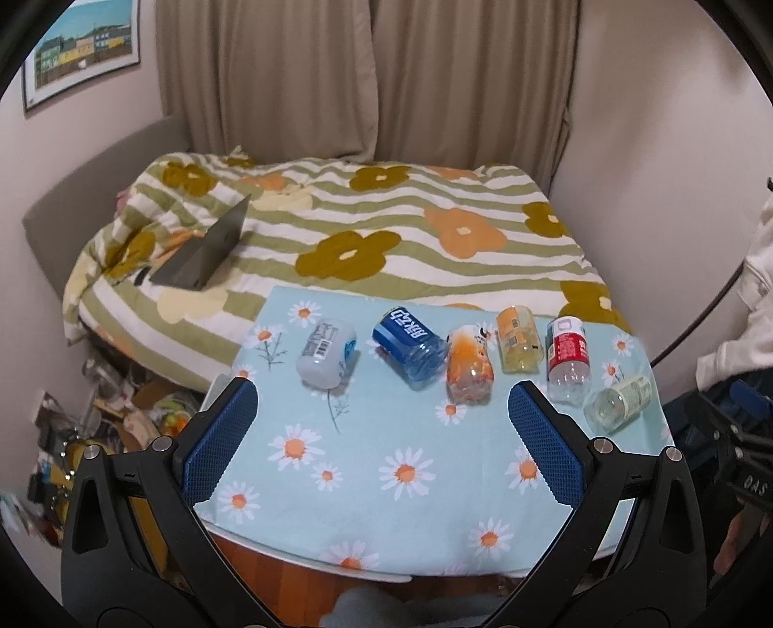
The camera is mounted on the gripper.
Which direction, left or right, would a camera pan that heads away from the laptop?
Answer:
right
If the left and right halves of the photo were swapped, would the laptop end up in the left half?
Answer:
no
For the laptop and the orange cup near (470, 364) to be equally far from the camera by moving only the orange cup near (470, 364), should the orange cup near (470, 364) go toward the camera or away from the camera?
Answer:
away from the camera
